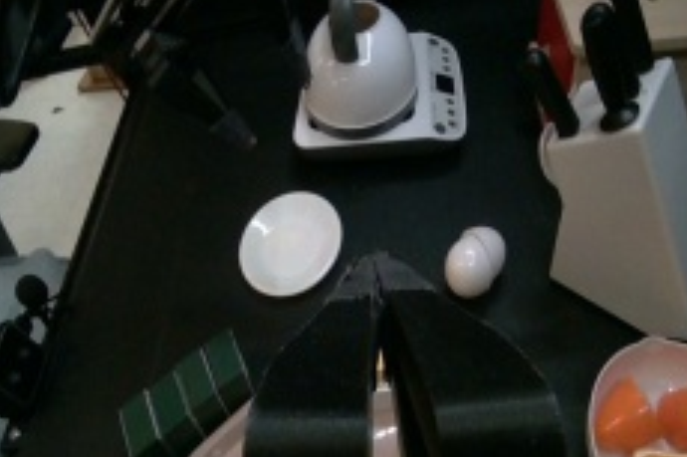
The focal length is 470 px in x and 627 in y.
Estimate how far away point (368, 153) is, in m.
0.502
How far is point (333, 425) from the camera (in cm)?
7.3
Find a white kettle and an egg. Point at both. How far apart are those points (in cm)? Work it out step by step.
White kettle: at (362, 61), depth ≈ 46.5 cm
Egg: at (479, 258), depth ≈ 38.4 cm
Offset in the image plane ≈ 17.0 cm
Depth offset = 46.5 - 38.4 = 8.1 cm
Total distance = √(offset in the image plane² + depth offset²) = √(17.0² + 8.1²) = 18.8 cm
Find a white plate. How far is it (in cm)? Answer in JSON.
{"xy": [294, 240], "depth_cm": 45.8}
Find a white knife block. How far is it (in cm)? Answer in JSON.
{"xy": [637, 237], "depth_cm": 33.2}
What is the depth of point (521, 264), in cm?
41.3
